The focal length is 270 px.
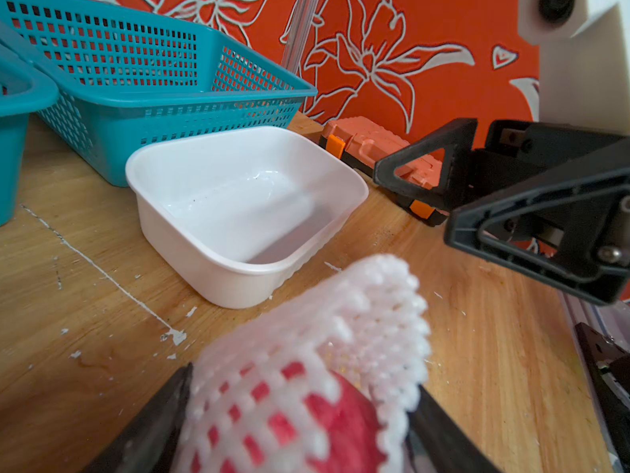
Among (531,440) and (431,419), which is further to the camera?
(531,440)

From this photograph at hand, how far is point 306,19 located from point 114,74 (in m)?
0.49

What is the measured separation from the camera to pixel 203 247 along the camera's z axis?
17.0 cm

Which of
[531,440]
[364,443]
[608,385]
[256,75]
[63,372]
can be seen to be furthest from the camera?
[256,75]

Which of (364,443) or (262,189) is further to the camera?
(262,189)

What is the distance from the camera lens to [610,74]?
147 millimetres

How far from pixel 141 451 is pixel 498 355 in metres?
0.36

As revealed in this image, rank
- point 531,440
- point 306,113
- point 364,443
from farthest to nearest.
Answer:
point 306,113, point 531,440, point 364,443

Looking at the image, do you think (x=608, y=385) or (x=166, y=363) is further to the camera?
(x=608, y=385)

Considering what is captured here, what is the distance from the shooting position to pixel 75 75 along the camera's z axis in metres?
0.33

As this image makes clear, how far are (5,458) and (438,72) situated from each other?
2.461 ft

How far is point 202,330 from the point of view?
19.9 cm

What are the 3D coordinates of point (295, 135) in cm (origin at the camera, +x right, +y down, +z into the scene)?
(-2.8, -13.1, 36.6)

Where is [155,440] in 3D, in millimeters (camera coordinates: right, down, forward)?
(-42, 50, 69)

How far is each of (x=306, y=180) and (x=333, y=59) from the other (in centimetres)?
45.2

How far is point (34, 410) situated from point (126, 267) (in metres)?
0.10

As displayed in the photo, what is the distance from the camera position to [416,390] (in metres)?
0.08

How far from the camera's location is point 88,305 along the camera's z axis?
177 millimetres

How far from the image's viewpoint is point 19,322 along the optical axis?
154 millimetres

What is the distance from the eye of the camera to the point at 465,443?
2.65 inches

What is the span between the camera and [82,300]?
0.583 ft

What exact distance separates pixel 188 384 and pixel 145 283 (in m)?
0.16

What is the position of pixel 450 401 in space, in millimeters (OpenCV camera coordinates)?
(116, 133, 247)
